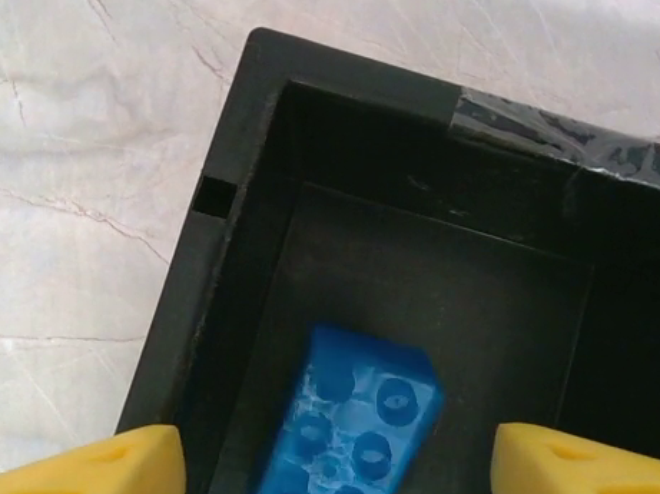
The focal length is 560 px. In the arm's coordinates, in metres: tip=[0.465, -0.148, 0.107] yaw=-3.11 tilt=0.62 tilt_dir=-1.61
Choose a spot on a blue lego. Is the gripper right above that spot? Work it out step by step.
Blue lego: at (348, 471)
Spot straight below the gripper: (326, 417)
Offset right in the image ≈ 0.006 m
Offset up in the image ≈ -0.013 m
Image right, in the arm's axes = (cos(yaw), sin(yaw)) = (cos(-3.11), sin(-3.11)) = (-1.000, -0.032)
Image up, in the arm's axes = (-sin(yaw), cos(yaw)) = (0.032, -1.000)
Move = offset right × image right + offset up × image up = 0.006 × (-1.000, -0.032) + (-0.013) × (0.032, -1.000) = (-0.006, 0.013) m
Target = tip + move = (0.465, -0.148) + (-0.006, 0.013) = (0.459, -0.135) m
Distance to move = √((-0.006)² + 0.013²) = 0.014 m
Lined up (within 0.02 m)? 0.014 < 0.02, so yes
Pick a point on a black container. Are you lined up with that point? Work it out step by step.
Black container: at (191, 312)
Spot straight below the gripper: (326, 417)
Offset right in the image ≈ -0.025 m
Offset up in the image ≈ 0.023 m
Image right, in the arm's axes = (cos(yaw), sin(yaw)) = (cos(-3.11), sin(-3.11)) = (-1.000, -0.032)
Image up, in the arm's axes = (-sin(yaw), cos(yaw)) = (0.032, -1.000)
Move = offset right × image right + offset up × image up = -0.025 × (-1.000, -0.032) + 0.023 × (0.032, -1.000) = (0.026, -0.022) m
Target = tip + move = (0.465, -0.148) + (0.026, -0.022) = (0.491, -0.170) m
Distance to move = √(0.026² + (-0.022)²) = 0.034 m
Lined up (within 0.02 m)? 0.034 ≥ 0.02, so no
